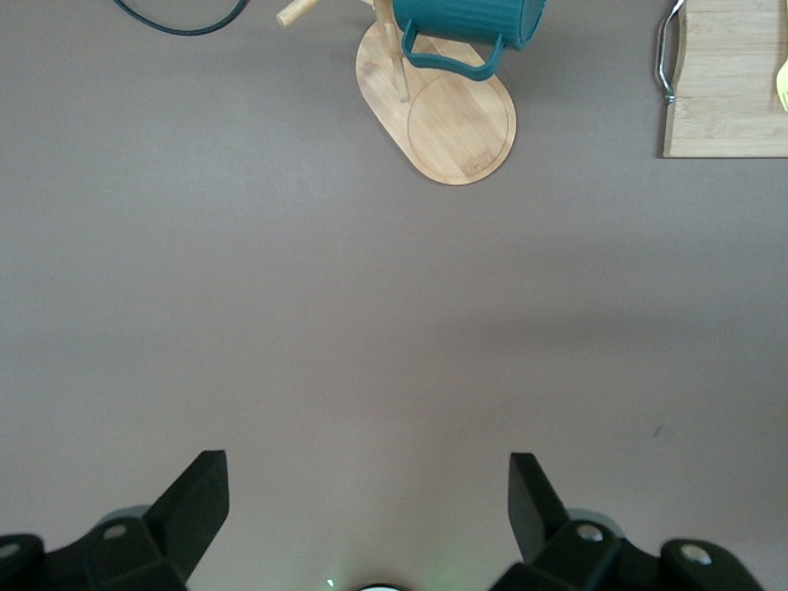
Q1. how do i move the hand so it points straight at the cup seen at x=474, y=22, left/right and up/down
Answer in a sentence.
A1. For the TCP to aim directly at the cup seen at x=474, y=22, the required in-plane correction is 2.5 inches to the right and 9.6 inches up.

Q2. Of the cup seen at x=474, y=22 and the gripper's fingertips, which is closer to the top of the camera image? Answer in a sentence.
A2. The cup seen at x=474, y=22 is nearer the top of the camera image than the gripper's fingertips.

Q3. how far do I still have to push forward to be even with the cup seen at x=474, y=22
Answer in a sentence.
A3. The remaining forward travel before the fingers are even with the cup seen at x=474, y=22 is 7.7 inches.

